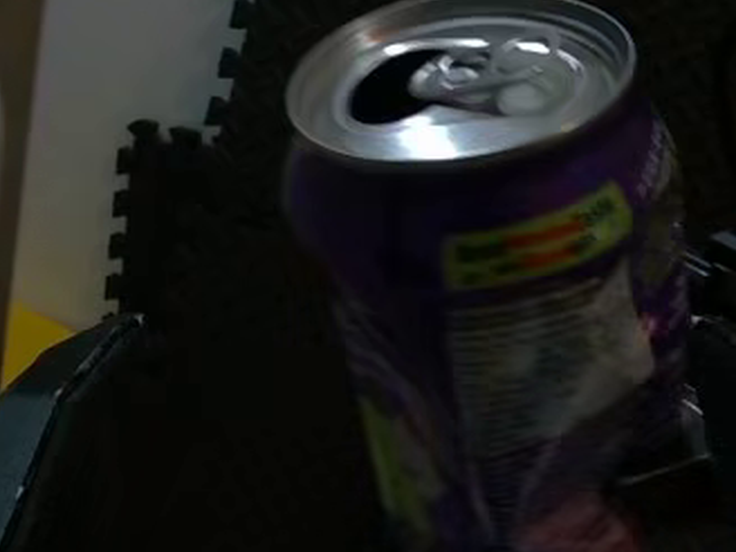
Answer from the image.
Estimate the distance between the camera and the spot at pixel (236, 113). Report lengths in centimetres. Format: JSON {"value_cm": 93.7}
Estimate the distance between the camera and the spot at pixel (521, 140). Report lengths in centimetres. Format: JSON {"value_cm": 13.0}
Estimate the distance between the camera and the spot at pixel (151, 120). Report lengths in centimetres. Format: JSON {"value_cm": 98.5}
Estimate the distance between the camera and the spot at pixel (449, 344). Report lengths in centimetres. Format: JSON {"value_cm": 14.4}
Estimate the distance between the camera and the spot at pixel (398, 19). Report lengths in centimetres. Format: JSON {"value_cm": 16.1}
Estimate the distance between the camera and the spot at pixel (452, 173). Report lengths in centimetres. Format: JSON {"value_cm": 12.8}
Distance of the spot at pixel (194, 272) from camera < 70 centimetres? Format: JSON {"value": false}
